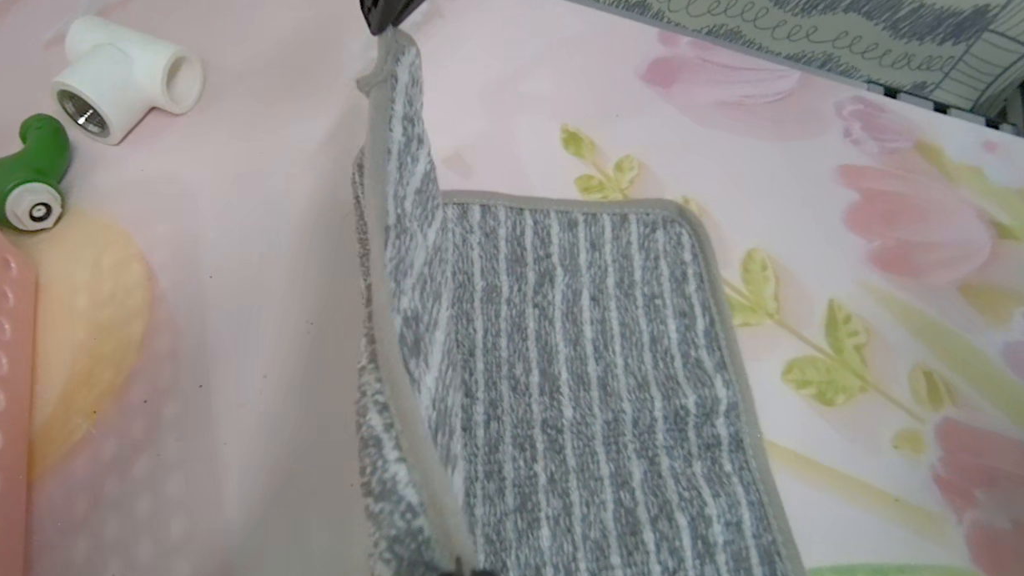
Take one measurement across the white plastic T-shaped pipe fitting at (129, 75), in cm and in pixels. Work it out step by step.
Real size: about 5.7 cm
Opposite edges: (107, 143), (144, 33)
Size in the image = sqrt((144 - 107)^2 + (143 - 33)^2) = 116 px
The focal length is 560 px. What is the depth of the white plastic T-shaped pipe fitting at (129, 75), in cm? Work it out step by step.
Distance from the camera = focal length * real size / size in the image = 560 * 5.7 / 116 = 27.5 cm
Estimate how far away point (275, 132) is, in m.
0.306
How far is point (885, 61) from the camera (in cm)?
38.4
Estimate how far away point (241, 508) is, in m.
0.205
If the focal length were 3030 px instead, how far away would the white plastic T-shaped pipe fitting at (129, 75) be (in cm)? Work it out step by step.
Distance from the camera = focal length * real size / size in the image = 3030 * 5.7 / 116 = 148.9 cm
